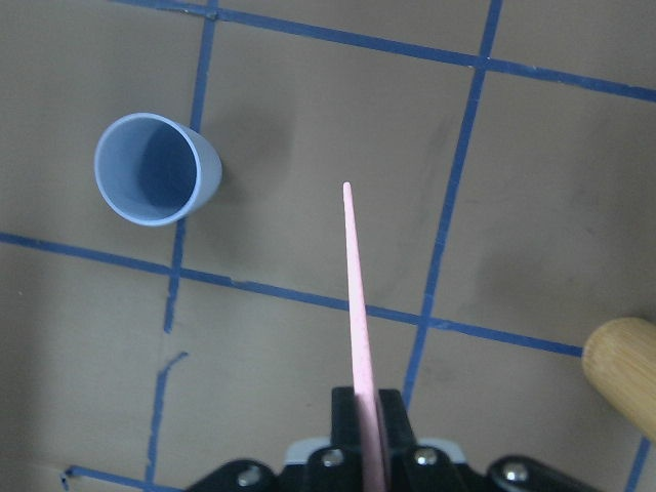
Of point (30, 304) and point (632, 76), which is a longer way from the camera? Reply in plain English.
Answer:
Point (30, 304) is deeper.
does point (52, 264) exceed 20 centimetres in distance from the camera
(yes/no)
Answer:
yes
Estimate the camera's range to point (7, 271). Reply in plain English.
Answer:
Somewhere near 48.1 centimetres.
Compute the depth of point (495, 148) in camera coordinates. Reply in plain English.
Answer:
It's about 43.0 centimetres away.
